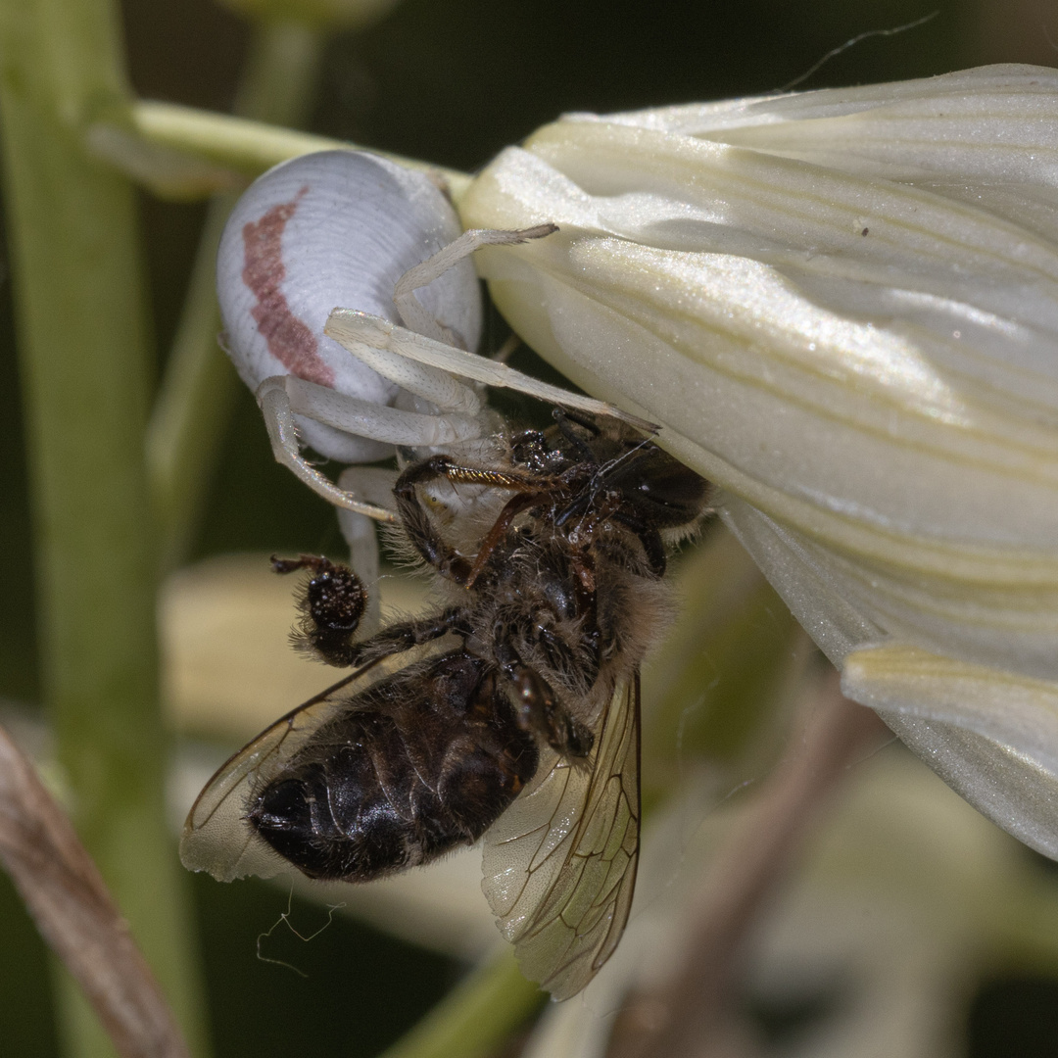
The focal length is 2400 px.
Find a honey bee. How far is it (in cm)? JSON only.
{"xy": [481, 695], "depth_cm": 5.8}
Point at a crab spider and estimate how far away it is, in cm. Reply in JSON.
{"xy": [372, 339], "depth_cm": 5.7}
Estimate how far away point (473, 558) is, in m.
0.06
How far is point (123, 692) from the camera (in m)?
0.07
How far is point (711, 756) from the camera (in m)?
0.07
